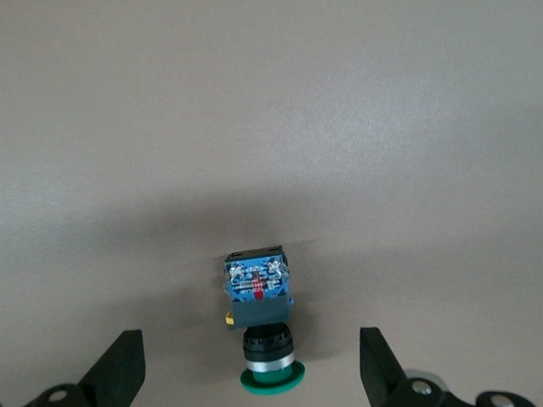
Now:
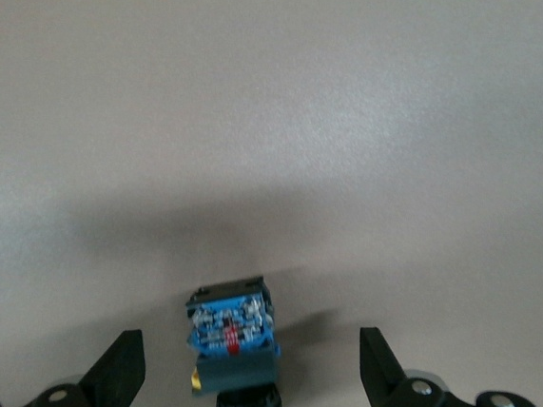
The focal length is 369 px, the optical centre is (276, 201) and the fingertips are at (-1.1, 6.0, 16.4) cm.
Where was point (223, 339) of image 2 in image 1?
[252, 287]
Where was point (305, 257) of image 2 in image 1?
[316, 233]
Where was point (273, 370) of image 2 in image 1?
[287, 314]
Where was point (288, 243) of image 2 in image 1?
[302, 221]
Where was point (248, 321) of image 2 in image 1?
[270, 275]
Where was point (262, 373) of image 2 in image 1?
[280, 315]
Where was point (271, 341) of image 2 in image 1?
[287, 292]
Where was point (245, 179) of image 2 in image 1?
[270, 170]
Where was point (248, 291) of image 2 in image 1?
[271, 253]
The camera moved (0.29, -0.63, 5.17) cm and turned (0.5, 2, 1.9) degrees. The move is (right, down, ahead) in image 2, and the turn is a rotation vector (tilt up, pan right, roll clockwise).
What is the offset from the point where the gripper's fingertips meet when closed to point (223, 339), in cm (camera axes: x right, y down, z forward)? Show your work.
In image 1: (252, 287)
Lens distortion: small
With the camera's turn undone = (252, 287) rotated by (-0.5, -2, -1.9) degrees = (242, 292)
Disparity in y = 292 − 339 = -47 px
Pixels from centre = 292 − 201 = 91 px
Depth = (focal length × move down − pixels from centre × move ahead) / disparity = (369 × (-0.63) − 91 × 5.17) / (-47) = (-232.47 − 470.47) / (-47) = -702.94 / (-47) = 15.0 cm
Right of the camera = (x − centre x) × depth / focal length = (223 − 276) × 15.0 / 369 = -2.2 cm
Down from the camera = (y − centre y) × depth / focal length = (339 − 201) × 15.0 / 369 = 5.6 cm
Offset = (right, down, depth) − fingertips = (-2.2, 5.6, 15.0) − (-1.1, 6.0, 16.4) = (-1.1, -0.4, -1.4) cm
Is that point where the fingertips would close? yes
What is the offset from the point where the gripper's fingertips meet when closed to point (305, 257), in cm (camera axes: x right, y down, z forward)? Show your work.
In image 1: (316, 233)
Lens distortion: small
With the camera's turn undone = (316, 233) rotated by (-0.5, -2, -1.9) degrees = (304, 235)
Disparity in y = 235 − 257 = -22 px
Pixels from centre = 235 − 201 = 34 px
Depth = (focal length × move down − pixels from centre × move ahead) / disparity = (369 × (-0.63) − 34 × 5.17) / (-22) = (-232.47 − 175.78) / (-22) = -408.25 / (-22) = 18.6 cm
Right of the camera = (x − centre x) × depth / focal length = (305 − 276) × 18.6 / 369 = 1.5 cm
Down from the camera = (y − centre y) × depth / focal length = (257 − 201) × 18.6 / 369 = 2.8 cm
Offset = (right, down, depth) − fingertips = (1.5, 2.8, 18.6) − (-1.1, 6.0, 16.4) = (2.6, -3.2, 2.2) cm
Is that point where the fingertips would close? no
